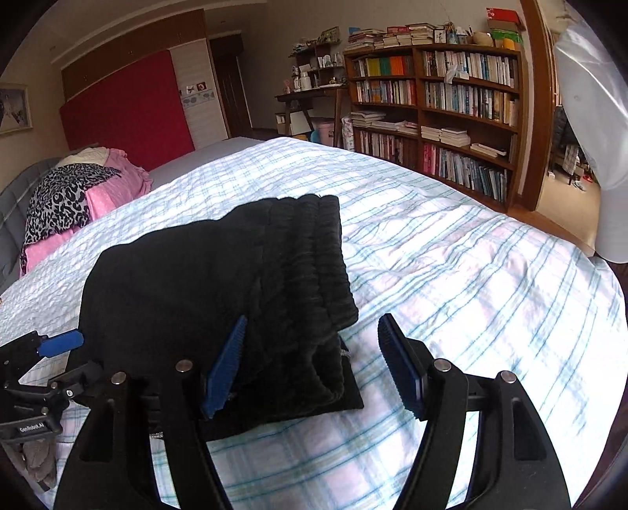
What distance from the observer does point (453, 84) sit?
110.2 centimetres

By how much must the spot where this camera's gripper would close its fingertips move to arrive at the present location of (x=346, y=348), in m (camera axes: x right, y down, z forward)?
(0.021, 0.020, 0.011)

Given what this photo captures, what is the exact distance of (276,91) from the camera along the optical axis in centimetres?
324.1

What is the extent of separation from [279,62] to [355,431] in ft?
13.549

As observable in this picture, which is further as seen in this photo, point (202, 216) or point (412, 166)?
point (412, 166)

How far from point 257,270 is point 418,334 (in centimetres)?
10.6

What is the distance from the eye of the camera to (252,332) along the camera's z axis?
112mm

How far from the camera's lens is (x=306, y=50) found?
83.17 inches

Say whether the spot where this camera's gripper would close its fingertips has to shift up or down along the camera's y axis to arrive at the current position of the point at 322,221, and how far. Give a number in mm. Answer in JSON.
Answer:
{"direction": "up", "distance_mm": 58}

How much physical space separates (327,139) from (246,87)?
3.317m

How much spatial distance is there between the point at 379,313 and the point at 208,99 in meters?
3.948

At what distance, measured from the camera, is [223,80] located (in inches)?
159.42

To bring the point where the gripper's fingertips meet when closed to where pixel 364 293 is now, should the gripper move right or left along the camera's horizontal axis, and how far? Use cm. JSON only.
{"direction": "right", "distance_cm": 3.9}

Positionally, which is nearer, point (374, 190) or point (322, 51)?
point (374, 190)

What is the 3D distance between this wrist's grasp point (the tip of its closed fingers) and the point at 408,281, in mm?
87

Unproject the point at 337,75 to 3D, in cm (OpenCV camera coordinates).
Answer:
(30.0, -205.7, 214.9)

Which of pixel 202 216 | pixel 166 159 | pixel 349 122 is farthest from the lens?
pixel 166 159

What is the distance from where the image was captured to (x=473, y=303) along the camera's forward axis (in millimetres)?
139

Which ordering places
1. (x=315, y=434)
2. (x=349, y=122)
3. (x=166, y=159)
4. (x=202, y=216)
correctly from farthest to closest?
1. (x=166, y=159)
2. (x=349, y=122)
3. (x=202, y=216)
4. (x=315, y=434)

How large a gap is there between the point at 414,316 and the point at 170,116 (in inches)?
138.57

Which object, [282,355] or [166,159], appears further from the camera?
[166,159]

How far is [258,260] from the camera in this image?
5.35 inches

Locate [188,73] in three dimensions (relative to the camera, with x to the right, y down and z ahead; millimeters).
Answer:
(-1770, -2651, 2374)

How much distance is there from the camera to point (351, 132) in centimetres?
215.6

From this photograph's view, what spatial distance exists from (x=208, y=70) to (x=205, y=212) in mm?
3749

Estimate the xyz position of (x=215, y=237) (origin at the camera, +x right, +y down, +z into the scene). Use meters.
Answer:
(-0.068, -0.014, 0.163)

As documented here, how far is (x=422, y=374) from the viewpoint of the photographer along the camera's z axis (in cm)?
6.8
